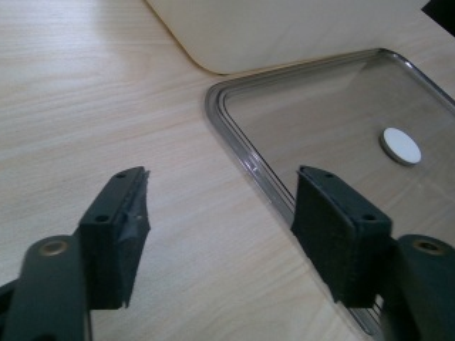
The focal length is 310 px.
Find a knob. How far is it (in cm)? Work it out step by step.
Position in the image: (401, 145)
Edge pixels: (383, 130), (417, 164)
Size in pixels = √((417 - 383)² + (164 - 130)²) = 48 px
Real size ≈ 3.7 cm
Depth = focal length × real size / size in pixels = 310 × 3.7 / 48 = 23.9 cm
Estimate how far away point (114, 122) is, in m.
0.177
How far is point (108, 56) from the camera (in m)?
0.204
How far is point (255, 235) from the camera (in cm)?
16.7
